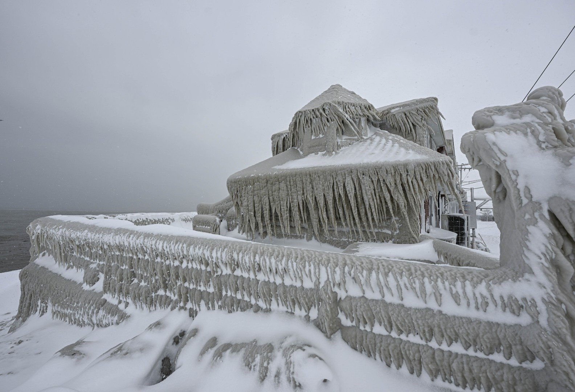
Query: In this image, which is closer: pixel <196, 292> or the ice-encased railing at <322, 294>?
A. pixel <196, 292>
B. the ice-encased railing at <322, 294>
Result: B. the ice-encased railing at <322, 294>
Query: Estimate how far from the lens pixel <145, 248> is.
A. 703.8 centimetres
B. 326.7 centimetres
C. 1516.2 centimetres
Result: A. 703.8 centimetres
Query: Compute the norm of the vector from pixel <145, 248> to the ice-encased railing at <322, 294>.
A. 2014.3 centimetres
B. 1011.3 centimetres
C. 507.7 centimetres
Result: C. 507.7 centimetres
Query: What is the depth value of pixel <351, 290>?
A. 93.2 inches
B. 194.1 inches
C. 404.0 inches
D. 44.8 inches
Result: B. 194.1 inches
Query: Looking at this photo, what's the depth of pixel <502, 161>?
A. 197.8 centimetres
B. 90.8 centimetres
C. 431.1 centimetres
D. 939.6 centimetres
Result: C. 431.1 centimetres
